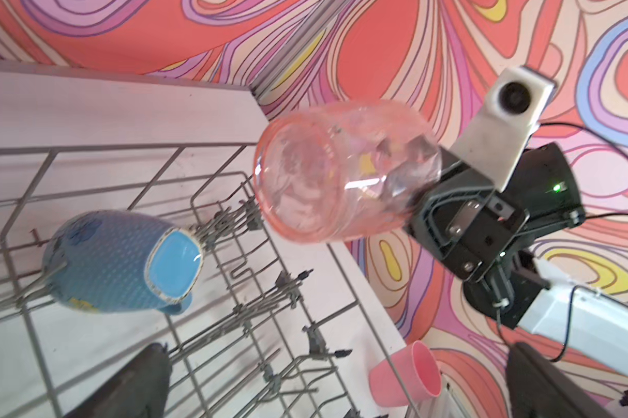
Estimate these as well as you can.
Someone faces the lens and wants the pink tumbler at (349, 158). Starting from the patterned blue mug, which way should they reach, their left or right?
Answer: left
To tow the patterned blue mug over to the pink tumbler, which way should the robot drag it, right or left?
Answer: right
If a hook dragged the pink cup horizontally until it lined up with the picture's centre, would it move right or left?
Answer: left
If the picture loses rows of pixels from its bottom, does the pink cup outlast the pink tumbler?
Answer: no
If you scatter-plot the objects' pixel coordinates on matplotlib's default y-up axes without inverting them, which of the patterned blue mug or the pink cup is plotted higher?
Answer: the pink cup
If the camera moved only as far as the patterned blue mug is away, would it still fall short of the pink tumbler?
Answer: no
